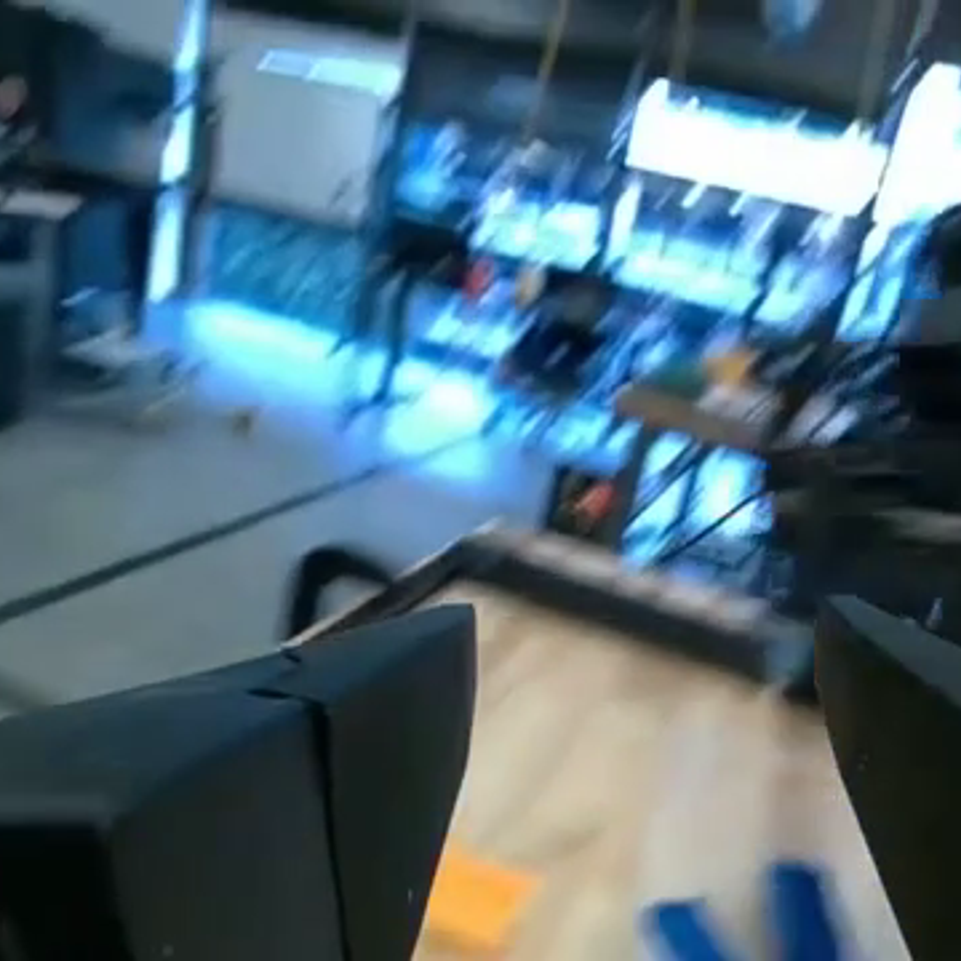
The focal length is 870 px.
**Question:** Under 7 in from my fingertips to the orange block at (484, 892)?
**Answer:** No

